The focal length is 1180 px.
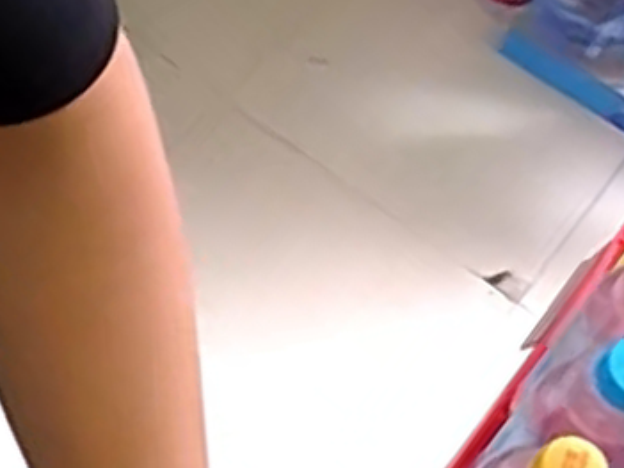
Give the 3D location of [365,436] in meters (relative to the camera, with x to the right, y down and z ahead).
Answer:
(0.074, 0.283, 1.648)

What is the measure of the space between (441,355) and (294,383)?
218 mm

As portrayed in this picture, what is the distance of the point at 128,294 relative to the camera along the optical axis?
0.375 metres

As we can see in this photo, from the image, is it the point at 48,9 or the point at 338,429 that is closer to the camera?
the point at 48,9

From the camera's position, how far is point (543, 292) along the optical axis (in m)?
1.555

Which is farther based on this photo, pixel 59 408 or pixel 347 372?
pixel 347 372

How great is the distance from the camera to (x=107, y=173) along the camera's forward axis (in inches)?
14.52

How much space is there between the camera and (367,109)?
169.0 cm

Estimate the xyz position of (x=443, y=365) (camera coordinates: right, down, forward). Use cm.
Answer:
(17.7, 17.8, 160.4)

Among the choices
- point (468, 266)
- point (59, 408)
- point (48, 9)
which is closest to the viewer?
point (48, 9)

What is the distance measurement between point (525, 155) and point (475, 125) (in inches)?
3.35

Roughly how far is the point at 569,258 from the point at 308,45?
491 millimetres

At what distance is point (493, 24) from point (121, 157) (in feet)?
4.639

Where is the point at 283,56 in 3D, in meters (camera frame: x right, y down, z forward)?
(-0.042, -0.257, 1.707)

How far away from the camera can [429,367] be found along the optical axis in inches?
63.47

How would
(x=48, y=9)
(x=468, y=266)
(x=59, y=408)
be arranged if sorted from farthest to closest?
(x=468, y=266) > (x=59, y=408) > (x=48, y=9)

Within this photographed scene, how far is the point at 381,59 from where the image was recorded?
5.648 ft

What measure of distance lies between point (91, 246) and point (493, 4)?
142.7 centimetres

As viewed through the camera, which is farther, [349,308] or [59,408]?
[349,308]

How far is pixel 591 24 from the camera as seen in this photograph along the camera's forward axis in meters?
1.655

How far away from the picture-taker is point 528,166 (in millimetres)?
1627

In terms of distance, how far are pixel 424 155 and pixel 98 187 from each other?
4.317ft

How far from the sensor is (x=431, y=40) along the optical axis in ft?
5.642
